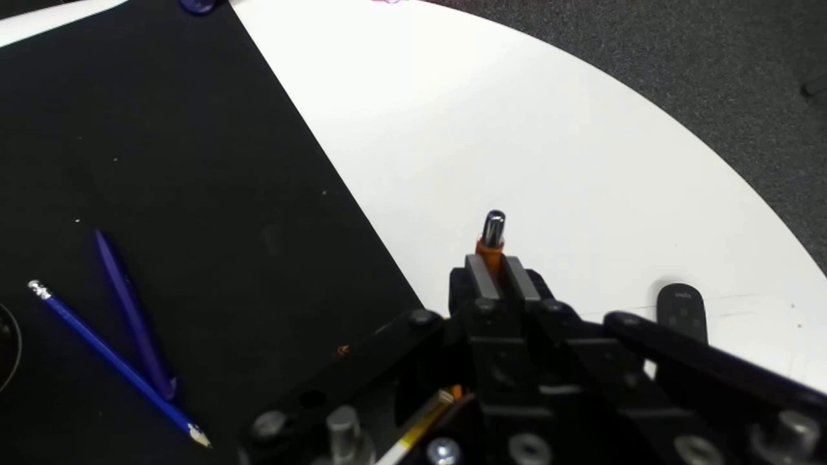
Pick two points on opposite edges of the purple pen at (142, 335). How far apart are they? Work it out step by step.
True size ~ 13.8 cm
Edge pixels: (95, 234), (171, 398)
Apparent size = sqrt((171 - 95)**2 + (398 - 234)**2) = 181 px
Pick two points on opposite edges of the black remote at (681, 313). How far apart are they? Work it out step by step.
True size ~ 4.9 cm
Edge pixels: (656, 313), (705, 313)
Apparent size = 705 - 656 = 49 px
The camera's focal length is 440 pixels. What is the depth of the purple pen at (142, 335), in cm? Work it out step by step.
Depth = focal length * true size / apparent size = 440 * 13.8 / 181 = 33.5 cm
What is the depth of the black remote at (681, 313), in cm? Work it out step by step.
Depth = focal length * true size / apparent size = 440 * 4.9 / 49 = 44.0 cm
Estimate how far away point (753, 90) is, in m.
1.505
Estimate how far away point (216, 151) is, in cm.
37.3
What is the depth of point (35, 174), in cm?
34.2
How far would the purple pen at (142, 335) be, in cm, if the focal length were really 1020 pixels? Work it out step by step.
Depth = focal length * true size / apparent size = 1020 * 13.8 / 181 = 77.8 cm
